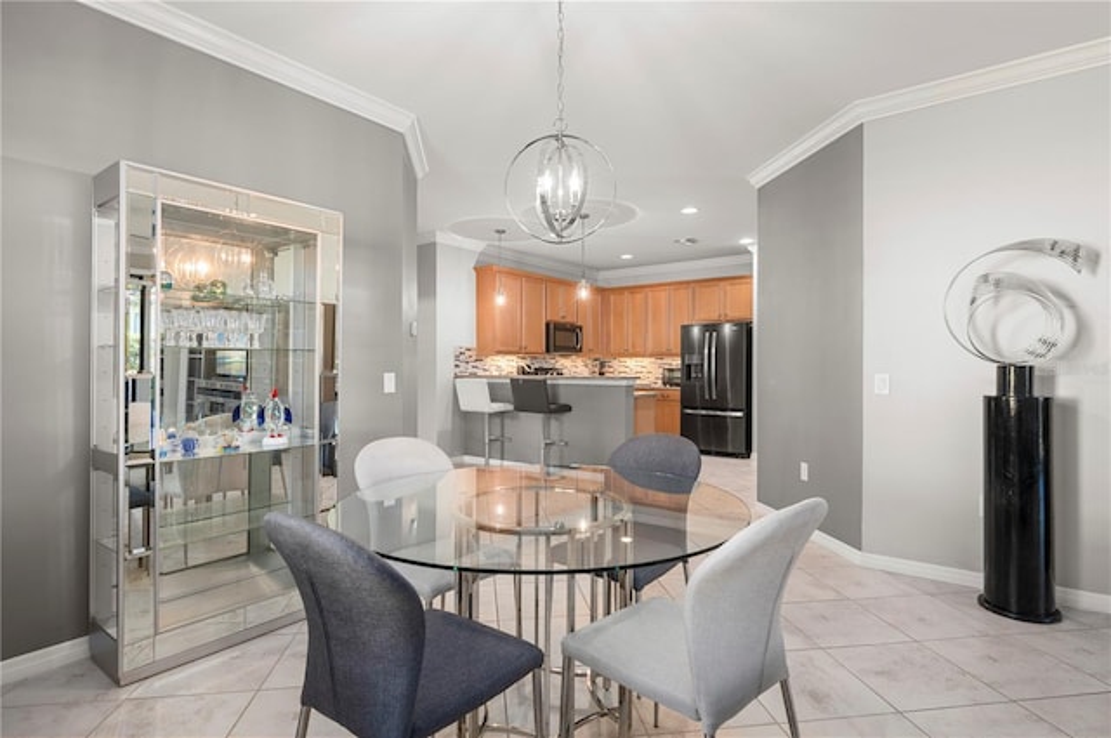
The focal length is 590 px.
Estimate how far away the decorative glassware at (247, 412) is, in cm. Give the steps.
Endpoints: (248, 386), (246, 432)
Physical span ~ 21.3 cm
Span in the image = sqrt((248 - 246)**2 + (432 - 386)**2) = 46 px
Distance from the camera = focal length * physical span / span in the image = 590 * 21.3 / 46 = 273.2 cm
